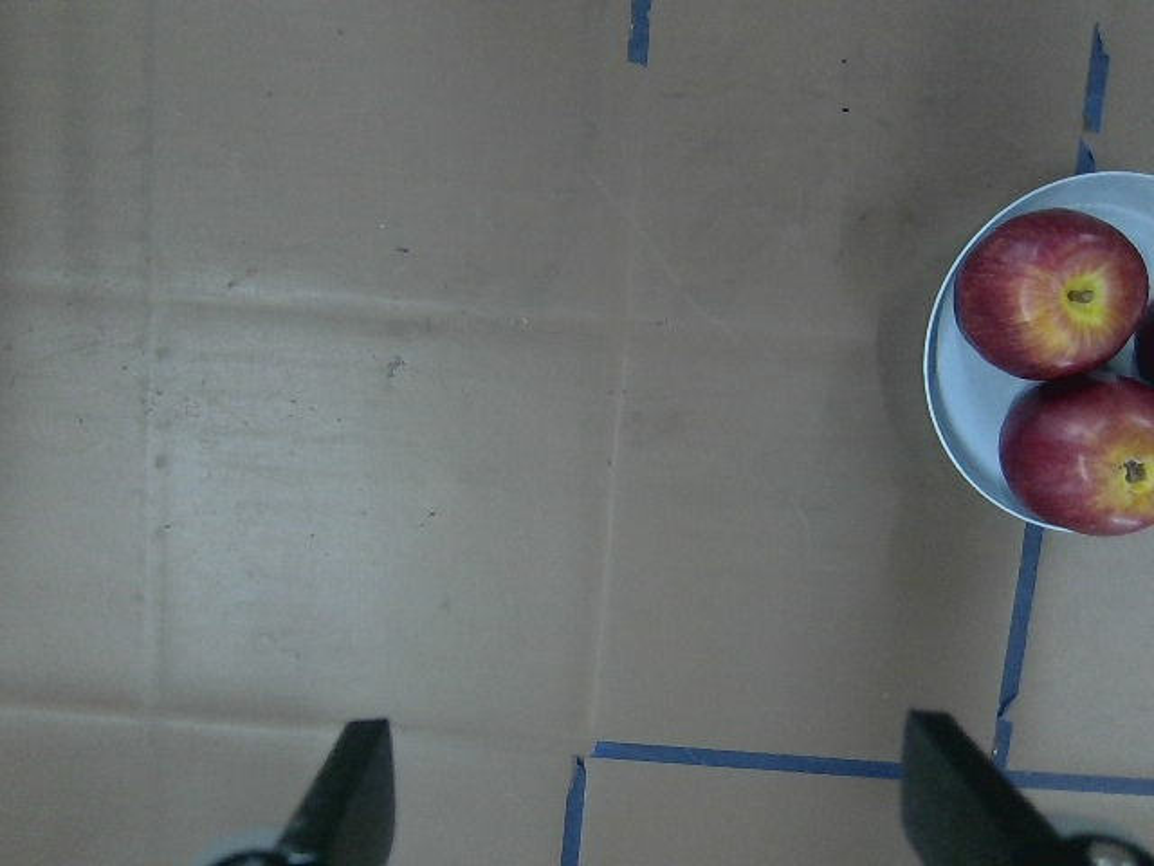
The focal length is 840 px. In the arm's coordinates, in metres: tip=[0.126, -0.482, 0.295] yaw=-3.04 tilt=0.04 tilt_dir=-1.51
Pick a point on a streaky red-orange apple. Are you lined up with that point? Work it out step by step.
Streaky red-orange apple: pixel (1052, 289)
Going straight down, the gripper lands at: (607, 509)
Error right in the image: about 0.197 m
Error up in the image: about 0.104 m
Image right, in the arm's axes = (cos(yaw), sin(yaw)) = (cos(-3.04), sin(-3.04)) = (-0.995, -0.101)
Image up, in the arm's axes = (-sin(yaw), cos(yaw)) = (0.101, -0.995)
Move = error right * image right + error up * image up = 0.197 * (-0.995, -0.101) + 0.104 * (0.101, -0.995) = (-0.186, -0.123) m
Goal = tip + move = (0.126, -0.482) + (-0.186, -0.123) = (-0.060, -0.605) m
Length of the move = sqrt((-0.186)^2 + (-0.123)^2) = 0.223 m
Lined up (within 0.02 m)? 0.223 >= 0.02, so no
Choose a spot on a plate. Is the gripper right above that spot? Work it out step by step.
Plate: pixel (970, 396)
Going straight down, the gripper lands at: (607, 509)
Error right in the image: about 0.191 m
Error up in the image: about 0.056 m
Image right, in the arm's axes = (cos(yaw), sin(yaw)) = (cos(-3.04), sin(-3.04)) = (-0.995, -0.101)
Image up, in the arm's axes = (-sin(yaw), cos(yaw)) = (0.101, -0.995)
Move = error right * image right + error up * image up = 0.191 * (-0.995, -0.101) + 0.056 * (0.101, -0.995) = (-0.184, -0.075) m
Goal = tip + move = (0.126, -0.482) + (-0.184, -0.075) = (-0.058, -0.557) m
Length of the move = sqrt((-0.184)^2 + (-0.075)^2) = 0.199 m
Lined up (within 0.02 m)? 0.199 >= 0.02, so no
